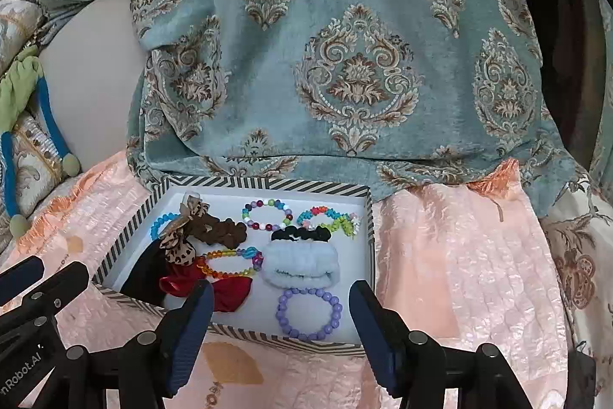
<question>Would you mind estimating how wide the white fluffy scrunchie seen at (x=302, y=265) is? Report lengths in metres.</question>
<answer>0.051 metres</answer>
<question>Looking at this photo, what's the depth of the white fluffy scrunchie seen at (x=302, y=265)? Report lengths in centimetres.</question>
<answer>26.6 centimetres</answer>
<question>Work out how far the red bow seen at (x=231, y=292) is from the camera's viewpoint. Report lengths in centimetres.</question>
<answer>27.0 centimetres</answer>
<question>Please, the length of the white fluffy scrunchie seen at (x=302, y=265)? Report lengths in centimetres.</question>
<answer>7.8 centimetres</answer>
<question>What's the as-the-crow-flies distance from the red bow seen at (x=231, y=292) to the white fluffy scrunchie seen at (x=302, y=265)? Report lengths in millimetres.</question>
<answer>81 millimetres</answer>
